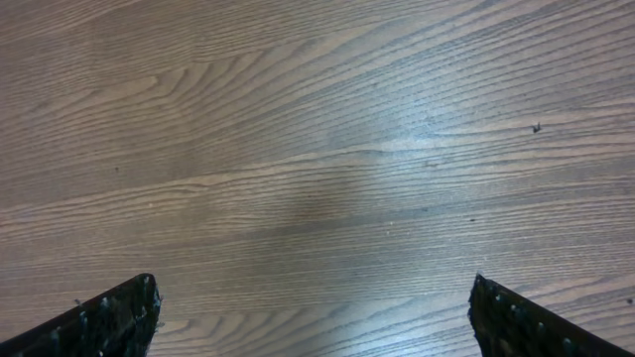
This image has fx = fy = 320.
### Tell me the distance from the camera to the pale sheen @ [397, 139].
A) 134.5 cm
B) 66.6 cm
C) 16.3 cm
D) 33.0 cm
D

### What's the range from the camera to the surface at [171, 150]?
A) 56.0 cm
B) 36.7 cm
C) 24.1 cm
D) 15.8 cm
B

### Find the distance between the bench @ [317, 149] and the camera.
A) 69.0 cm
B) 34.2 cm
B

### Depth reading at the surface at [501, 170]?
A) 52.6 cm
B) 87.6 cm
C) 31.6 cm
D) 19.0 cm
C

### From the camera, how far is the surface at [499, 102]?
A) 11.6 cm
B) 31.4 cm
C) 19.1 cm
B

